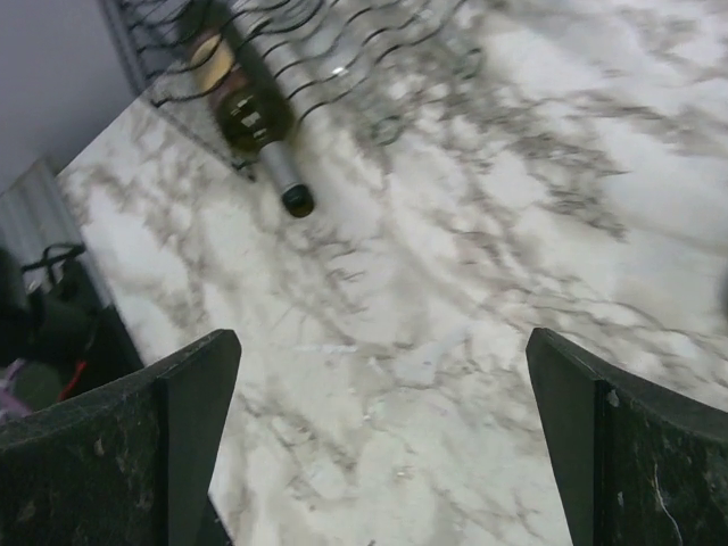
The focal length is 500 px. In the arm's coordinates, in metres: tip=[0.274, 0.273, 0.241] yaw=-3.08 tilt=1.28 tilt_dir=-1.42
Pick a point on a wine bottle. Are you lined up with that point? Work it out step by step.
Wine bottle: pixel (253, 114)
Going straight down, the gripper lands at: (498, 420)
Offset right in the image ≈ -0.183 m
Offset up in the image ≈ 0.263 m
Image right, in the arm's axes = (cos(yaw), sin(yaw)) = (cos(-3.08), sin(-3.08)) = (-0.998, -0.062)
Image up, in the arm's axes = (-sin(yaw), cos(yaw)) = (0.062, -0.998)
Move = offset right × image right + offset up × image up = -0.183 × (-0.998, -0.062) + 0.263 × (0.062, -0.998) = (0.199, -0.251) m
Goal = tip + move = (0.274, 0.273) + (0.199, -0.251) = (0.473, 0.022) m
Distance to move = √(0.199² + (-0.251)²) = 0.320 m
Lined up (within 0.02 m)? 0.320 ≥ 0.02, so no
